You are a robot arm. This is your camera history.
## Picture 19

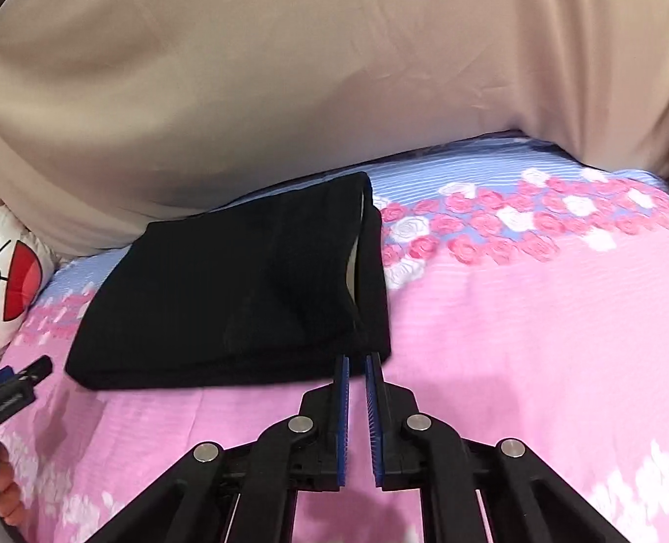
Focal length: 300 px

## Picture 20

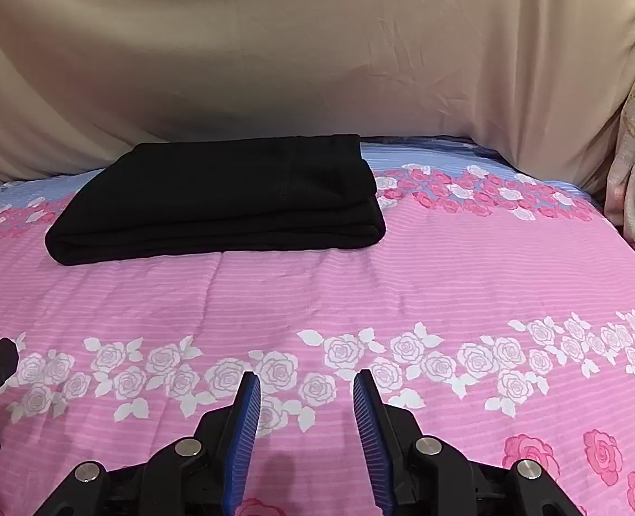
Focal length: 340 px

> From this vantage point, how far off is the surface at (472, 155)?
~506 mm.
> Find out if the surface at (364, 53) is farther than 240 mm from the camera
Yes.
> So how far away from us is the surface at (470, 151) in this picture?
~513 mm.
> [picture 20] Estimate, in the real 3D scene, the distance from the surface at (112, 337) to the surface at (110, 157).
~409 mm.
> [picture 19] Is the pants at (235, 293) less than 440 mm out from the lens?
Yes.
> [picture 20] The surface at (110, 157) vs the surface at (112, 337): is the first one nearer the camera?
No.
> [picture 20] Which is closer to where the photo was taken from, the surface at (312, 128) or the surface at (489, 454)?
The surface at (489, 454).
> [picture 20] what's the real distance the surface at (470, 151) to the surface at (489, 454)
~505 mm.
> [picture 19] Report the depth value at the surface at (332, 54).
~217 mm.
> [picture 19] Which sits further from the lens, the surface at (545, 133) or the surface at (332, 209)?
The surface at (545, 133).
